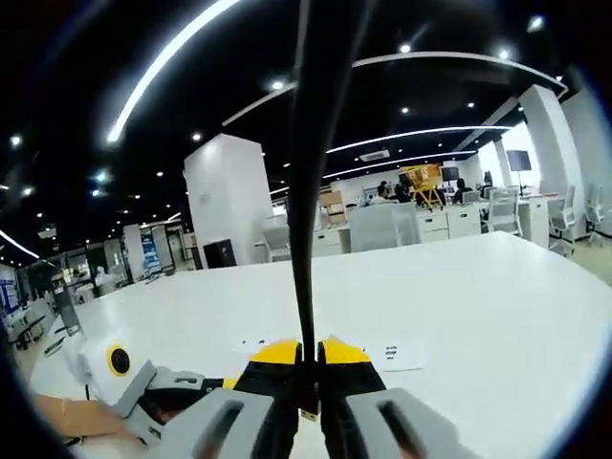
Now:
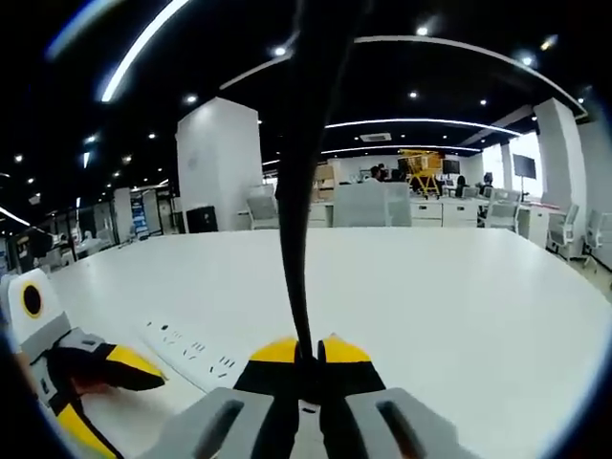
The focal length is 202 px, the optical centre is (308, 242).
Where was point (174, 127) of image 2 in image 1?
[181, 165]
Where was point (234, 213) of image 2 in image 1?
[251, 245]
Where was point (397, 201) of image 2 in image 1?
[404, 218]
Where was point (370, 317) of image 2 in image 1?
[405, 308]
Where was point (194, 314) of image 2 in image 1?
[279, 327]
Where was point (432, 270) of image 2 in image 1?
[441, 274]
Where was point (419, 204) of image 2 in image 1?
[425, 217]
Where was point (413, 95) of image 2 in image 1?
[405, 110]
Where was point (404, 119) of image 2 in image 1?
[400, 134]
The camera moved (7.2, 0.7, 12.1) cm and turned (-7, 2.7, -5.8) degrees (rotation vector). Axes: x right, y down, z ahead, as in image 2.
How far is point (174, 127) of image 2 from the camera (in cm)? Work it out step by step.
Same point in image 1: (181, 165)
Lens distortion: too large to triangulate
Depth by eye ≈ 299.1 cm
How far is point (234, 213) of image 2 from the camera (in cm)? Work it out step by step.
Same point in image 1: (251, 245)
Lens distortion: small
Corrected for the turn = (251, 245) rotated by (7, -2.7, 5.8) degrees = (241, 214)
Shift in x = 241 − 234 = 7 px, too small to triangulate
Depth by eye ≈ 272.9 cm
